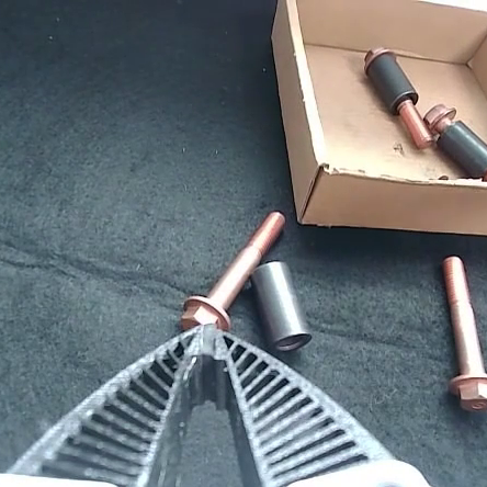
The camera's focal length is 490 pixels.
The real width of the bare sleeve is roughly 0.7 in.
Measured along its longest side, the bare sleeve is about 1.7 in.
The actual distance between the loose bolt at pixel column 237, row 273 and the bare sleeve at pixel column 281, row 305 is close to 1.1 in.
